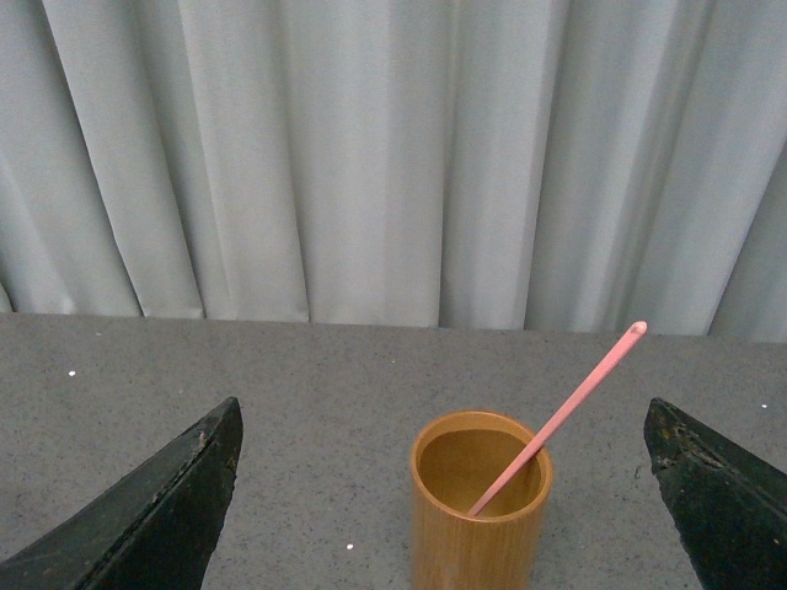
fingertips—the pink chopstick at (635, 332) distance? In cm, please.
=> roughly 18.8 centimeters
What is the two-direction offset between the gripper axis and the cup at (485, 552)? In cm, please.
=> right 4.2 centimeters; down 18.6 centimeters
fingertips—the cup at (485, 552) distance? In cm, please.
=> roughly 21.0 centimeters
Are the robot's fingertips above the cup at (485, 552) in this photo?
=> yes
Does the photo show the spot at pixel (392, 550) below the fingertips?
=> yes
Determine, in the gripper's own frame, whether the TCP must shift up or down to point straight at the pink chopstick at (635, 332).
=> down
